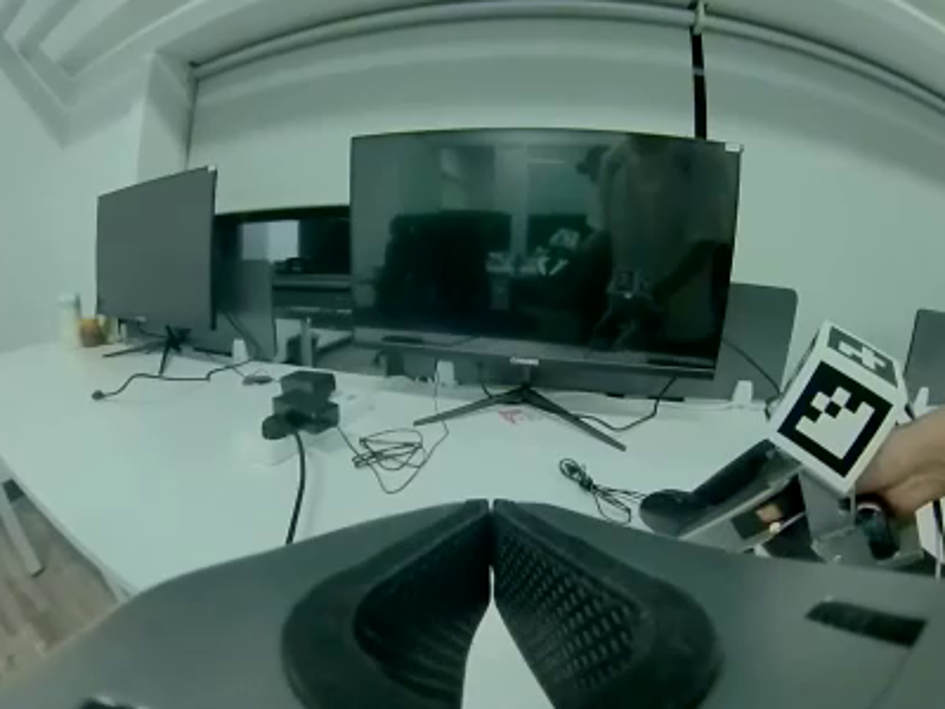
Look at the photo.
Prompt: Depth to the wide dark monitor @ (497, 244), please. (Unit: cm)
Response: 54.1 cm

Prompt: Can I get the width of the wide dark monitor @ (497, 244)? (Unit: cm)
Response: 35.9 cm

